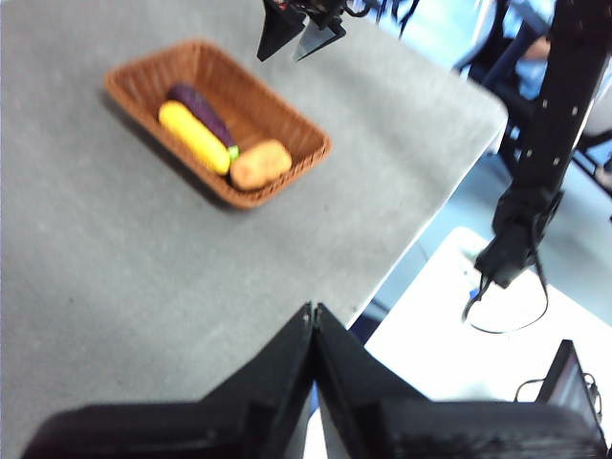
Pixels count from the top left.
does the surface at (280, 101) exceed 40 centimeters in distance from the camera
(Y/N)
Y
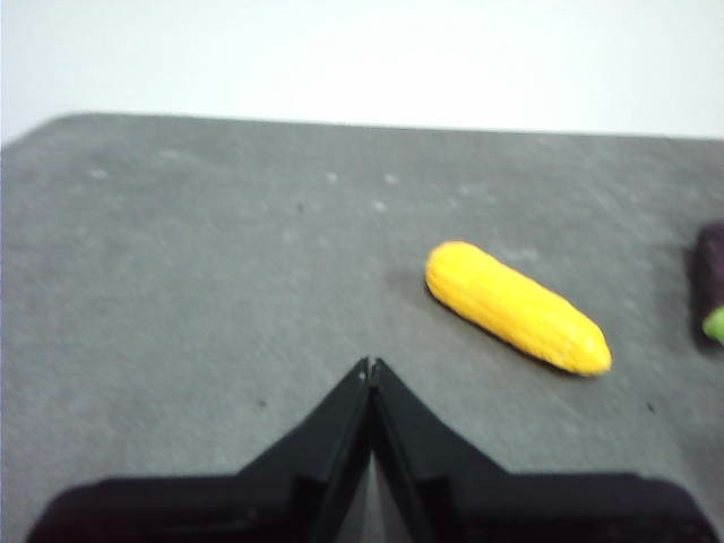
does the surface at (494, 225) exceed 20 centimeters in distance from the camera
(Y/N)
Y
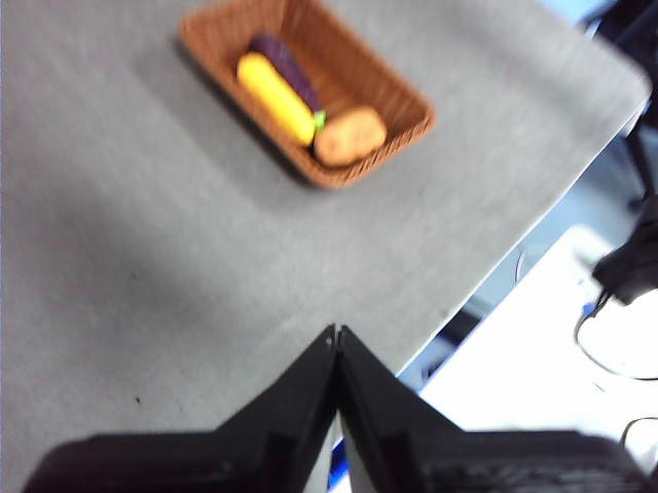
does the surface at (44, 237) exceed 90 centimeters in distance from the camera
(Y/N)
N
